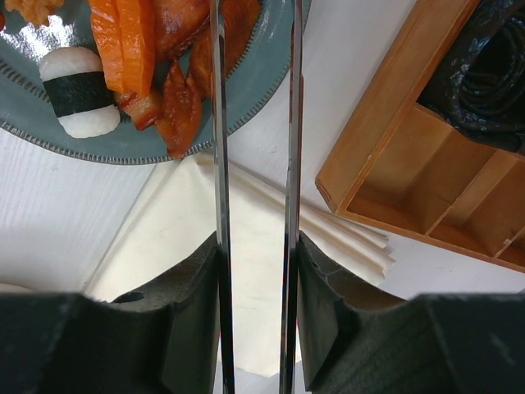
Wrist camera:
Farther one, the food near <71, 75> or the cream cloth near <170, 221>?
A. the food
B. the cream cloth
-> B.
